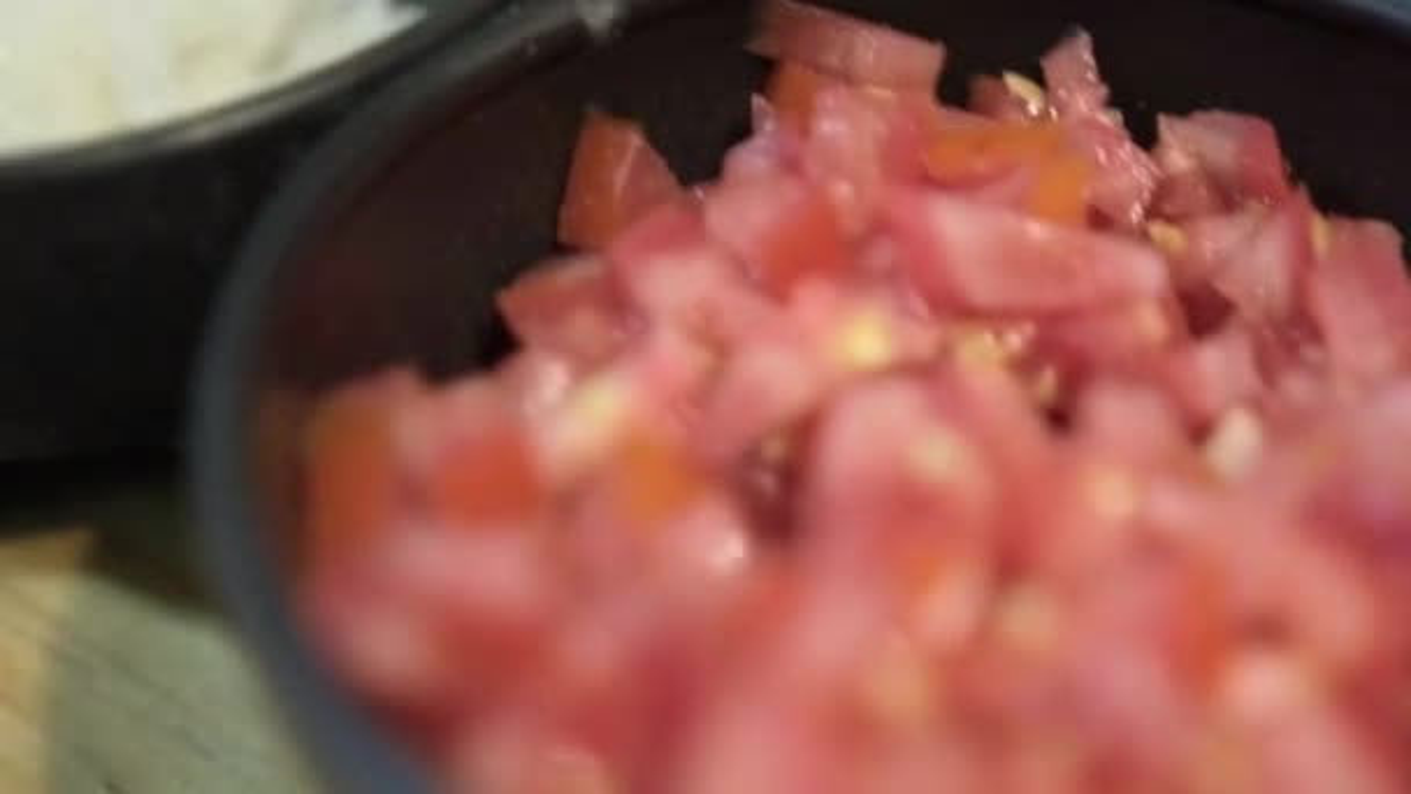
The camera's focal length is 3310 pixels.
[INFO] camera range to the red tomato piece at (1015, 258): 30cm
